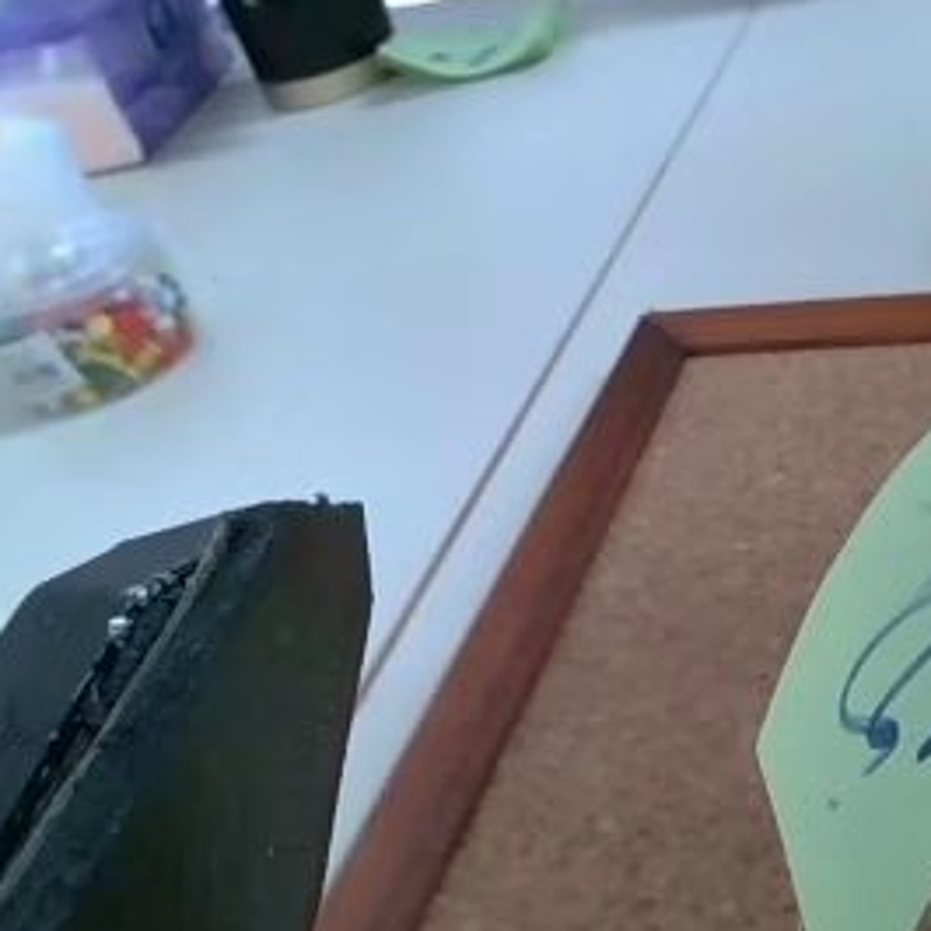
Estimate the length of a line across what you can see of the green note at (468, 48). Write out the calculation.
Actual span ≈ 8.1 cm
Edges: (393, 67), (567, 25)
Span in the image = sqrt((567 - 393)^2 + (67 - 25)^2) = 179 px
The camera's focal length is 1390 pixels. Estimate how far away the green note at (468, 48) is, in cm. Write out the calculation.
Distance from the camera = focal length * actual span / span in the image = 1390 * 8.1 / 179 = 62.9 cm
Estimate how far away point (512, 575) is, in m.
0.281
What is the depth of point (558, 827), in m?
0.227
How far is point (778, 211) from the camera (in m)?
0.415
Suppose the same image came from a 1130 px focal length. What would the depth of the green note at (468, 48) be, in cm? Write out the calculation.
Distance from the camera = focal length * actual span / span in the image = 1130 * 8.1 / 179 = 51.1 cm
